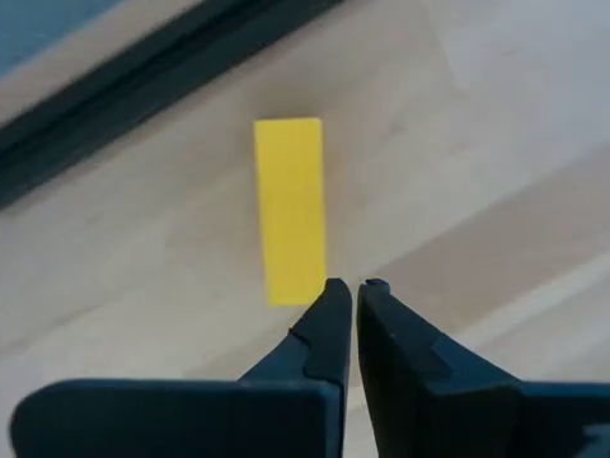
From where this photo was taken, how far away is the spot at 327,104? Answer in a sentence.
The camera sees the spot at 327,104 at a depth of 0.159 m.
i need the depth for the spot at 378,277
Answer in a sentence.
The camera sees the spot at 378,277 at a depth of 0.179 m.
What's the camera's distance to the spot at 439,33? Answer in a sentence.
The range from the camera to the spot at 439,33 is 0.157 m.
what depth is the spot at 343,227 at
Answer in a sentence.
In camera coordinates, the spot at 343,227 has a depth of 0.171 m.
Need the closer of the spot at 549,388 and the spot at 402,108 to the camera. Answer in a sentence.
Of the spot at 549,388 and the spot at 402,108, nearest the camera position is the spot at 549,388.
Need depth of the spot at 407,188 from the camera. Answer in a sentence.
The camera's distance to the spot at 407,188 comes out to 0.170 m.
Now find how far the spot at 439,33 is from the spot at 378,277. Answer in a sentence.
The 3D distance between the spot at 378,277 and the spot at 439,33 comes to 0.100 m.
